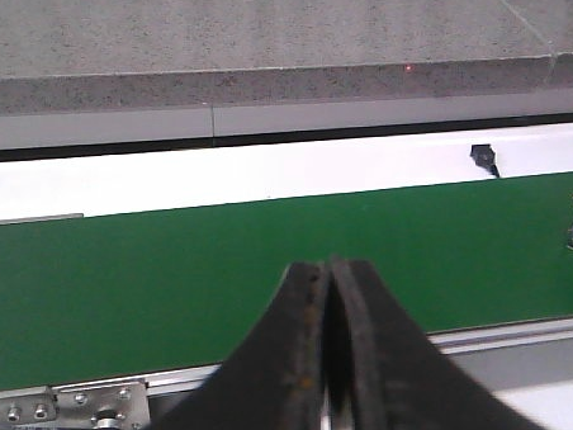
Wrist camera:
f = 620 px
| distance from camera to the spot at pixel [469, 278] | 17.1 in. |
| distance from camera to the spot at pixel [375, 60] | 24.9 in. |
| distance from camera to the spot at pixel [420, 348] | 3.4 in. |
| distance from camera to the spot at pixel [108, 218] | 19.3 in. |
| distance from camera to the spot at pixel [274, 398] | 2.9 in. |
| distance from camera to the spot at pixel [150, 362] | 15.4 in. |
